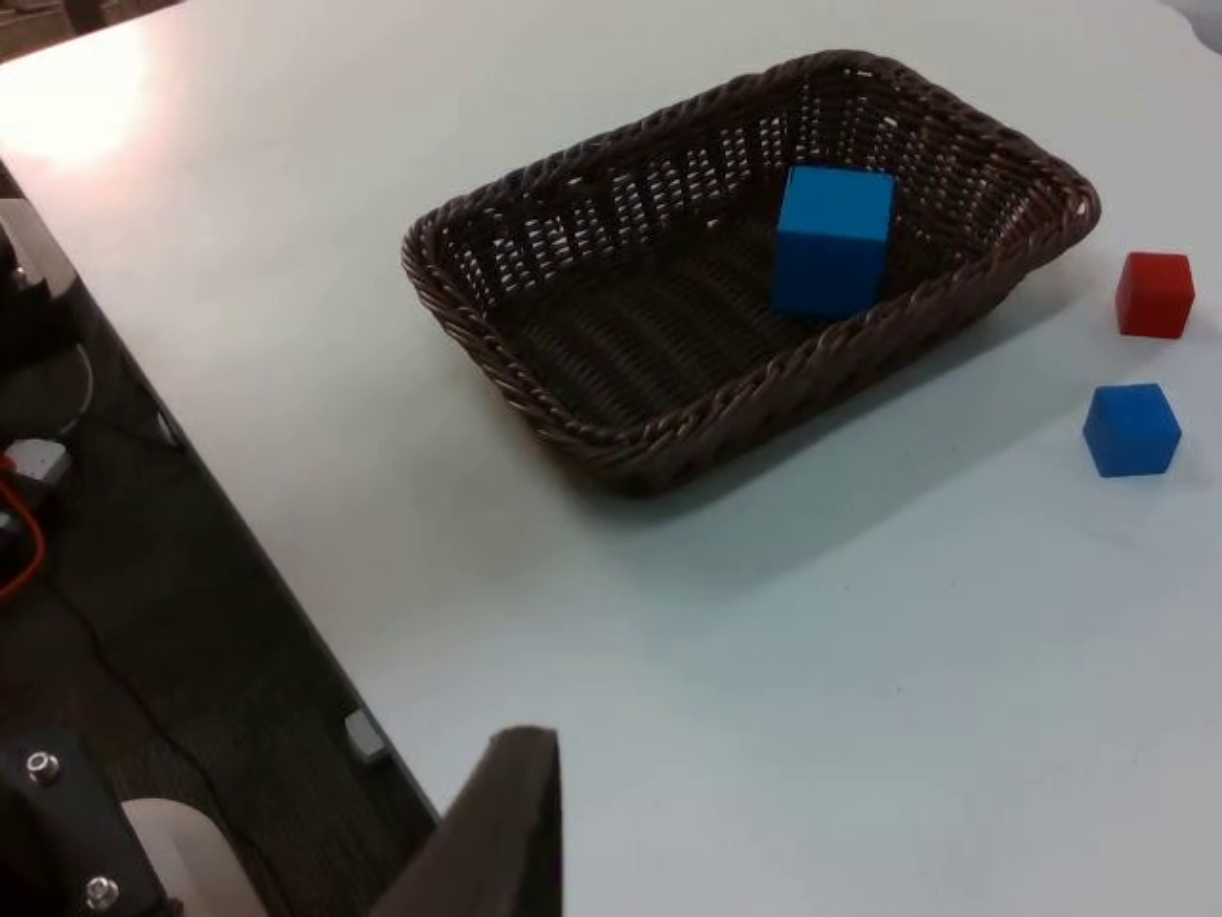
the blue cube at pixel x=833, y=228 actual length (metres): 0.069
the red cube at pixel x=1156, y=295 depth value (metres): 0.557
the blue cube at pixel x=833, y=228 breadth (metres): 0.050
